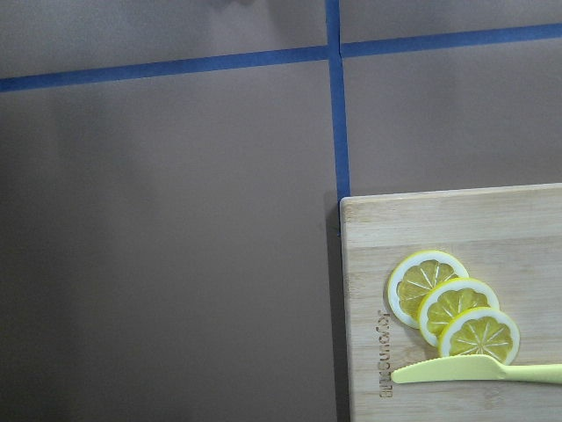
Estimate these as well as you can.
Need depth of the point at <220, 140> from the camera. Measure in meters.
0.311
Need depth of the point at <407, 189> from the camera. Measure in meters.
0.307
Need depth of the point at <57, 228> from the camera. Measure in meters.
0.327
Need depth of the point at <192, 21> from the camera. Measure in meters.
0.302
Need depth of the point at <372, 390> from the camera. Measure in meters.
0.313
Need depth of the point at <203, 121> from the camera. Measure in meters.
0.310
